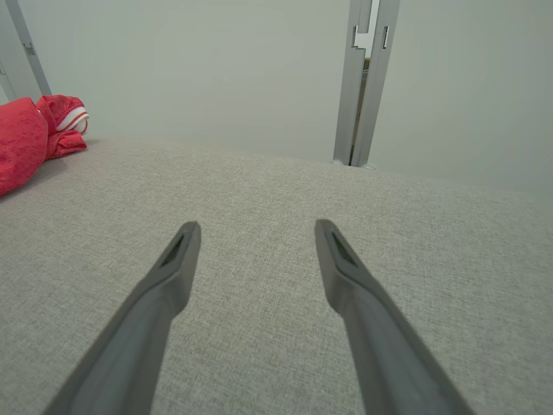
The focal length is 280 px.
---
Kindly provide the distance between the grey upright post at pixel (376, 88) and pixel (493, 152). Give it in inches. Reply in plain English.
roughly 9.6 inches

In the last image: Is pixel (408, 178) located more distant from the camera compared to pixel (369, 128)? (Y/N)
N

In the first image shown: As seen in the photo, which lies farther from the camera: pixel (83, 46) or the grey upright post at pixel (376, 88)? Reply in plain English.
Pixel (83, 46) sits farther back.

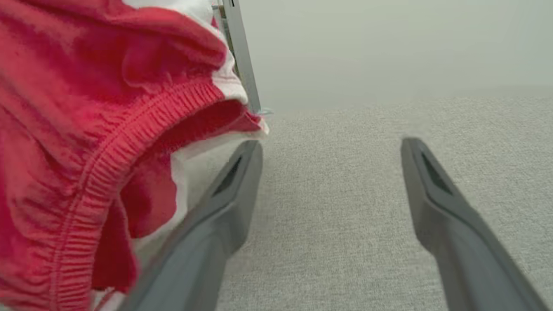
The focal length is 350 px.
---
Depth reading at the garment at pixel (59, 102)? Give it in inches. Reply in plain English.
It's about 6.7 inches away.

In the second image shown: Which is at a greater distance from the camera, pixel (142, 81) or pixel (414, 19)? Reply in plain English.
Farther: pixel (414, 19)

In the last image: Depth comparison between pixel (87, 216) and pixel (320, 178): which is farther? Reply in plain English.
Pixel (320, 178) is the farther one.

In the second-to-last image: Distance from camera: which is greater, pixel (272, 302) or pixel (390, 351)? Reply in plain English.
My answer is pixel (272, 302).

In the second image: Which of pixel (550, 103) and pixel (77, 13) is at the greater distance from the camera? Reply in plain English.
Pixel (550, 103) sits farther back.

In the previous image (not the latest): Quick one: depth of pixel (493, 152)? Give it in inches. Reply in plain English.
It's about 21.8 inches away.

